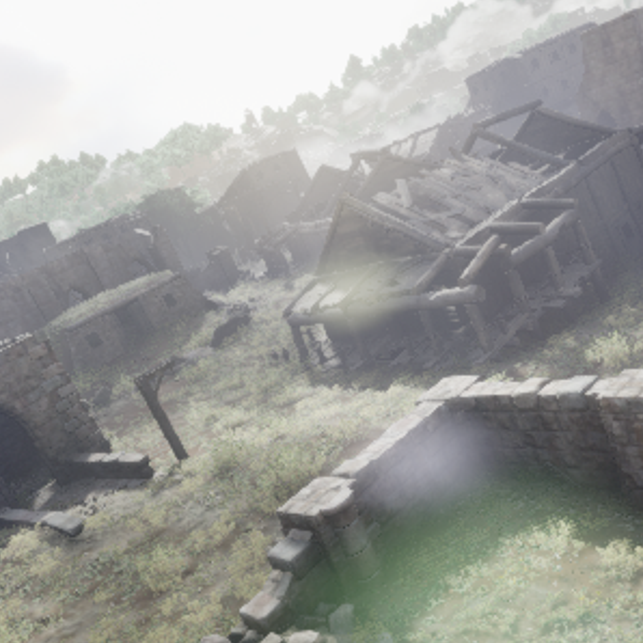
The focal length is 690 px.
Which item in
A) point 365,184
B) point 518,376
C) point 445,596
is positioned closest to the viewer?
point 445,596

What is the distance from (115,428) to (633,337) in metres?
22.6

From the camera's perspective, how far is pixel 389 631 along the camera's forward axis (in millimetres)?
12029

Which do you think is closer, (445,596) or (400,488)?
(445,596)

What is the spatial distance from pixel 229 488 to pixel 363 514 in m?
6.56

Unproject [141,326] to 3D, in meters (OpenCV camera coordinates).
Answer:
(-10.81, 0.47, 43.40)

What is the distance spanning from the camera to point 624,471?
12969 mm

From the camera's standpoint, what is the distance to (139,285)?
144ft

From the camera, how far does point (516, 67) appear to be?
66.2 metres

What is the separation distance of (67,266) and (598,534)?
43.2 metres

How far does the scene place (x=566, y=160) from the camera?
3109cm

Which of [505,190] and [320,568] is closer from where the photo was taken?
[320,568]

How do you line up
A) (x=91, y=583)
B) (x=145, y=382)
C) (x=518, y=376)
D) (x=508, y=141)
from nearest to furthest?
1. (x=91, y=583)
2. (x=518, y=376)
3. (x=145, y=382)
4. (x=508, y=141)

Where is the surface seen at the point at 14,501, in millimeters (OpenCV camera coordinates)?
(-10431, 6258, 24377)

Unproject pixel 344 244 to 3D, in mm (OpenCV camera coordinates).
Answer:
(1108, -3280, 30614)

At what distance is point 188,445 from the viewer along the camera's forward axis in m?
26.6

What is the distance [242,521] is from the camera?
18.1 m

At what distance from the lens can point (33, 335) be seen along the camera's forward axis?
84.6ft

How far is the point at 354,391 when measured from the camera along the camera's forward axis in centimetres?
2644

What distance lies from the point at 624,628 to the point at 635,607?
1.75ft

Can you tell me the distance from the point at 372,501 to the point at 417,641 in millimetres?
3488

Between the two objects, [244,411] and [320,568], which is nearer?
[320,568]

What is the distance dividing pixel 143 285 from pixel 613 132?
92.3 ft
